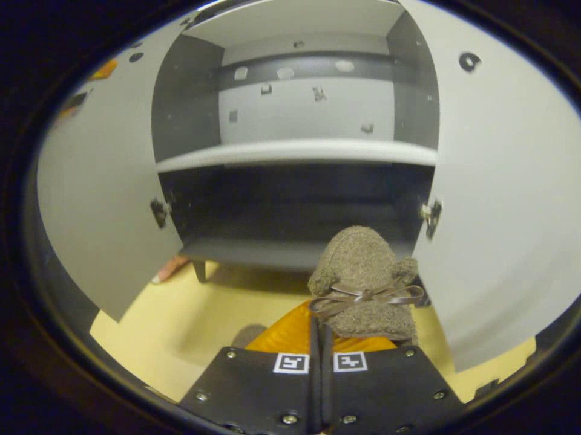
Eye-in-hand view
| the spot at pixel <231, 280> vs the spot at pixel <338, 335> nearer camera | spot at pixel <338, 335> |
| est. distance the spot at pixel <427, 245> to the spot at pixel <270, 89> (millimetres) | 554 |
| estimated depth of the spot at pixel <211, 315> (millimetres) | 334 |
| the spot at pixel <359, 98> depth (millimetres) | 391 |
